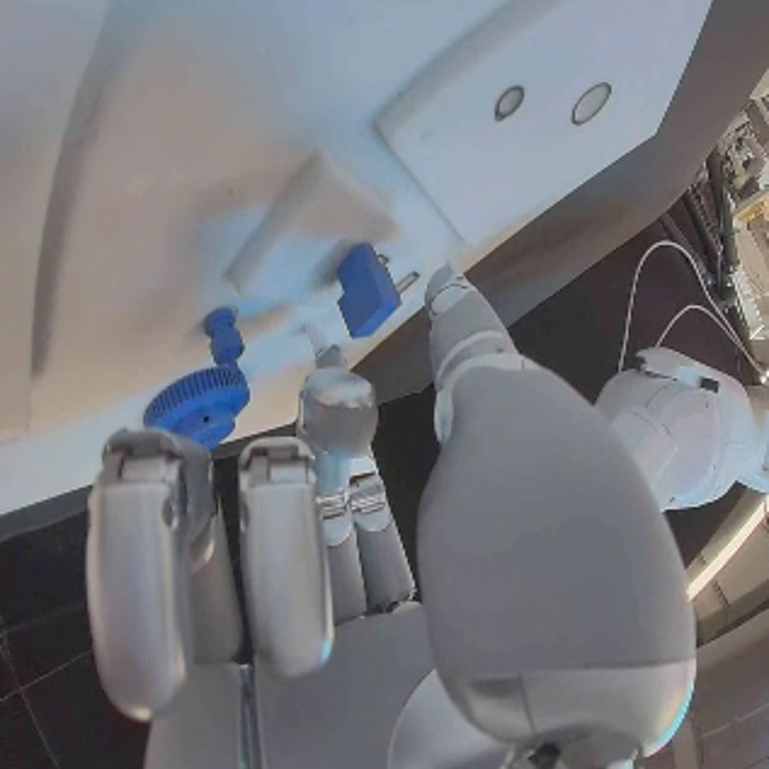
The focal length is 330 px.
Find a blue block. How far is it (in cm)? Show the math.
Pixel: (367, 302)
Opposite edges: (347, 258), (380, 325)
Apparent size = √((380 − 347)² + (325 − 258)²) = 75 px
True size ≈ 2.8 cm
Distance from the camera = focal length × true size / apparent size = 330 × 2.8 / 75 = 12.3 cm
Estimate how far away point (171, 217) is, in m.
0.067
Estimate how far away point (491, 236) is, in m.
0.188
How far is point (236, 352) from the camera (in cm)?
12.0
